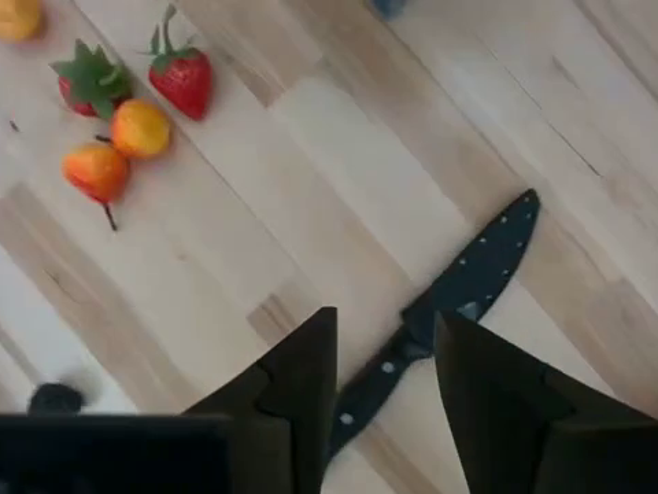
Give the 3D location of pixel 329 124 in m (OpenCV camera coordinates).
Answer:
(0.001, -0.067, 0.245)

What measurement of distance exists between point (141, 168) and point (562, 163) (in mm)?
234

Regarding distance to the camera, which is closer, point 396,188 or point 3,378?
point 396,188

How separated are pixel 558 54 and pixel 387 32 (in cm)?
9.0

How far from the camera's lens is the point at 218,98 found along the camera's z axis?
0.829ft

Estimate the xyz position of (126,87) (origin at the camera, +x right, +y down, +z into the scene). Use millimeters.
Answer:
(-111, -88, 249)

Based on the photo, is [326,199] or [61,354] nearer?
[326,199]

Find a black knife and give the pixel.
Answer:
[448, 303]

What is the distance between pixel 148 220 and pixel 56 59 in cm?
10.8

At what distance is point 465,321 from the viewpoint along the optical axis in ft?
0.31

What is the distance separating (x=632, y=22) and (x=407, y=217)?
151 millimetres

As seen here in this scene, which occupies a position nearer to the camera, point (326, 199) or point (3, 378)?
point (326, 199)

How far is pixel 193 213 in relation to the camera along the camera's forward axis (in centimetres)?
26.0

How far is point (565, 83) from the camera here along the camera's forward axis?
22.7 centimetres

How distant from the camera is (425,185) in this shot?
241 millimetres

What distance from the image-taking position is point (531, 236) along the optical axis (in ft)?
0.76

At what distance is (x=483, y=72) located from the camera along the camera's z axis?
0.762 ft

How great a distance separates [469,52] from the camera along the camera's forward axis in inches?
9.16
